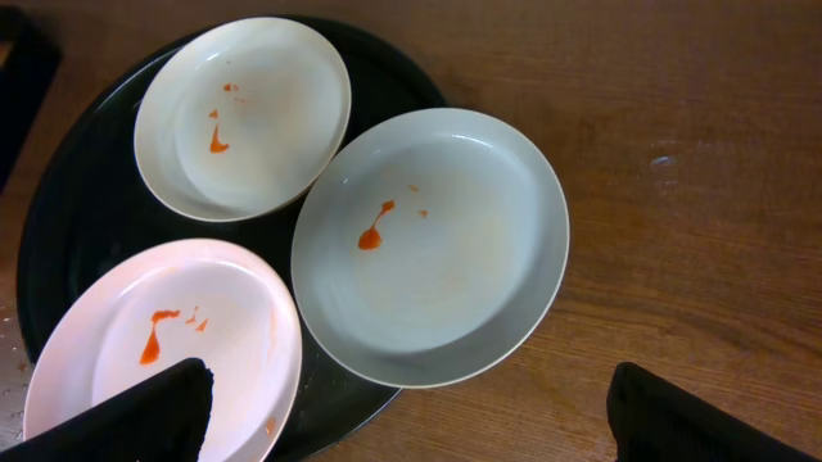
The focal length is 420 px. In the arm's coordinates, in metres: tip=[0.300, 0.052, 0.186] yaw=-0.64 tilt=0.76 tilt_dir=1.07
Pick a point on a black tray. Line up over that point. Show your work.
Black tray: at (77, 211)
Where the gripper would land: (442, 375)
Error right in the picture: about -0.315 m
Error up in the picture: about 0.128 m
Picture right, in the arm's axes = (cos(yaw), sin(yaw)) = (cos(-0.64), sin(-0.64)) = (0.802, -0.597)
Picture up, in the arm's axes = (-sin(yaw), cos(yaw)) = (0.597, 0.802)
Move = error right * picture right + error up * picture up = -0.315 * (0.802, -0.597) + 0.128 * (0.597, 0.802) = (-0.176, 0.291) m
New position = tip + move = (0.300, 0.052) + (-0.176, 0.291) = (0.124, 0.343) m
Length of the move = sqrt((-0.176)^2 + 0.291^2) = 0.340 m
Lined up already (within 0.02 m)? 0.340 >= 0.02, so no
